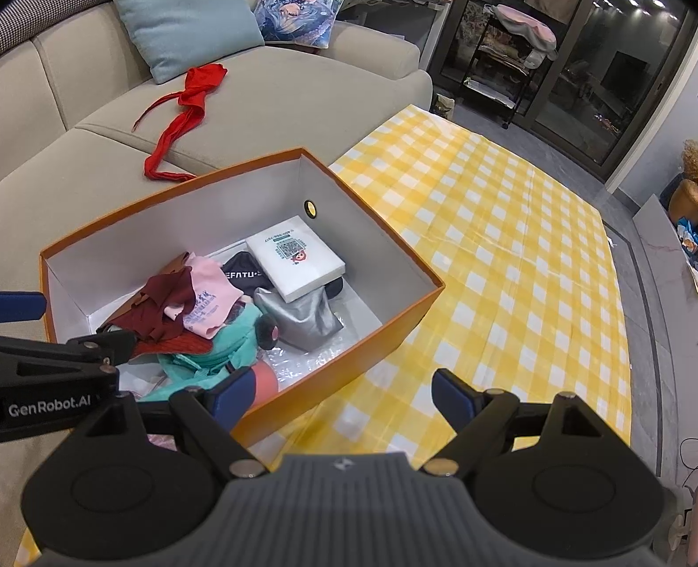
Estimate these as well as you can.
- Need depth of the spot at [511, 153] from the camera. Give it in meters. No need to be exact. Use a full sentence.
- The spot at [511, 153] has a depth from the camera of 0.73 m.
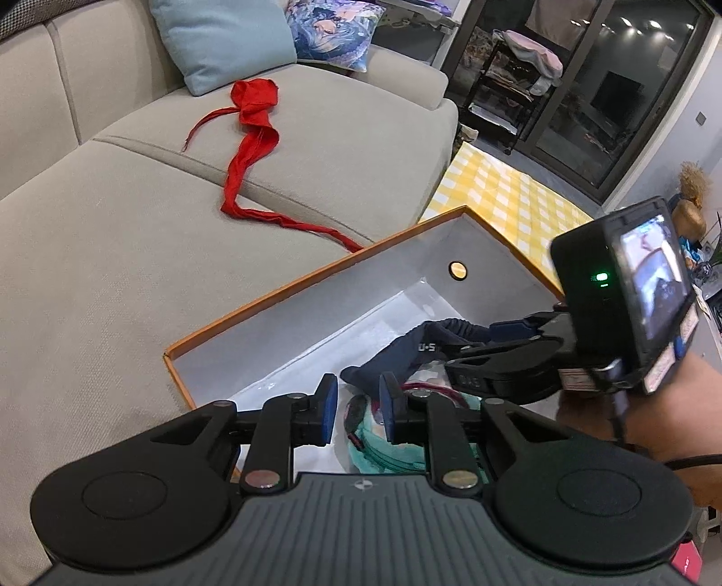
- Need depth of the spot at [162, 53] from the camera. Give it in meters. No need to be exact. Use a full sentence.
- The spot at [162, 53] has a depth from the camera of 0.49 m.
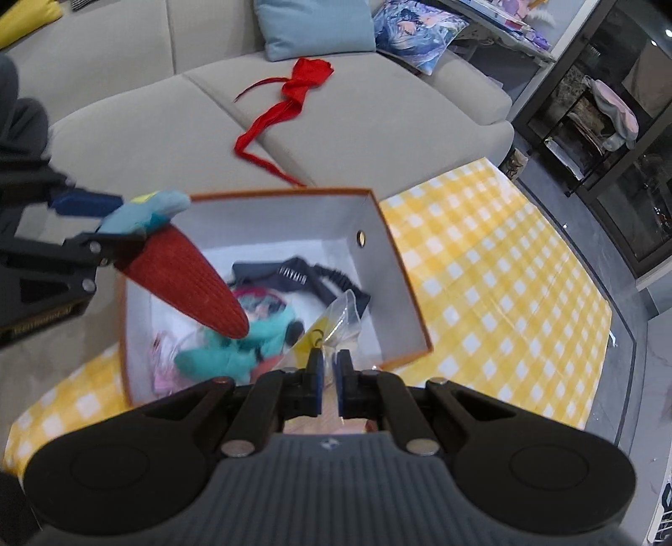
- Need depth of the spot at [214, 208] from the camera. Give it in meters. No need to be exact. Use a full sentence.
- The spot at [214, 208] has a depth from the camera of 0.34 m.
